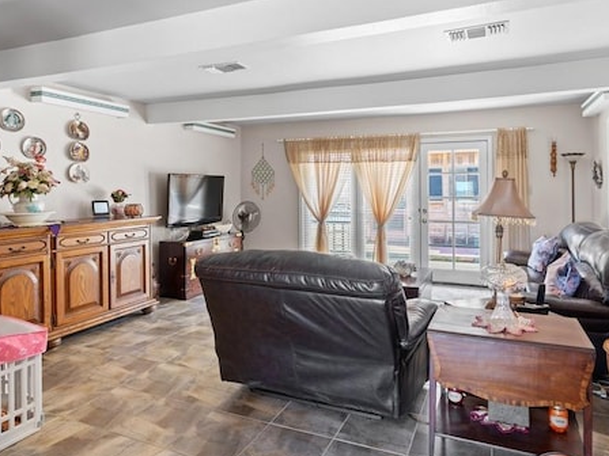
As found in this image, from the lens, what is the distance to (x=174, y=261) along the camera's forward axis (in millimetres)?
4984

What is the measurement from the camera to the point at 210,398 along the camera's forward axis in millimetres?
2596

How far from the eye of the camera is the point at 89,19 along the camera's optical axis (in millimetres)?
2461

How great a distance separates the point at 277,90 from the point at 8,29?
2.22m

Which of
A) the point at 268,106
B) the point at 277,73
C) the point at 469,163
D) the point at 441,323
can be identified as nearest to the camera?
the point at 441,323

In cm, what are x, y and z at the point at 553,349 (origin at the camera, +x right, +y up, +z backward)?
(97, -47, -154)

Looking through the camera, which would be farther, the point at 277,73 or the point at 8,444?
the point at 277,73

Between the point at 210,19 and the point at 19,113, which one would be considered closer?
the point at 210,19

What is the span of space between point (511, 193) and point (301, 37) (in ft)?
4.48

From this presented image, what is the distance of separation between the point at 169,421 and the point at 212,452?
42 centimetres

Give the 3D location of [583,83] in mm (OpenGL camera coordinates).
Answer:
(2226, 1153, -3049)

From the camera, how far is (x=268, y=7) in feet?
6.77

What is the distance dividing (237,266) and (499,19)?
7.08 feet

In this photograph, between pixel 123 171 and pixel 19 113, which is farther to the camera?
pixel 123 171

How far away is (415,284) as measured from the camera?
3.58m

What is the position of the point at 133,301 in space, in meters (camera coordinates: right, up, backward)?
(-1.70, -0.73, -4.22)

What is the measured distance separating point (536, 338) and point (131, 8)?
2641mm

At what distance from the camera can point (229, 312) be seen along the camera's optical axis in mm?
2377

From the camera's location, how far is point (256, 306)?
225cm

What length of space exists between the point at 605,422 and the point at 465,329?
124 cm

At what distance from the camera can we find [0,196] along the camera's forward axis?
132 inches

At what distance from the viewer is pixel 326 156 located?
19.0 feet

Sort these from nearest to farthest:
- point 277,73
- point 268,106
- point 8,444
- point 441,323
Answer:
1. point 441,323
2. point 8,444
3. point 277,73
4. point 268,106
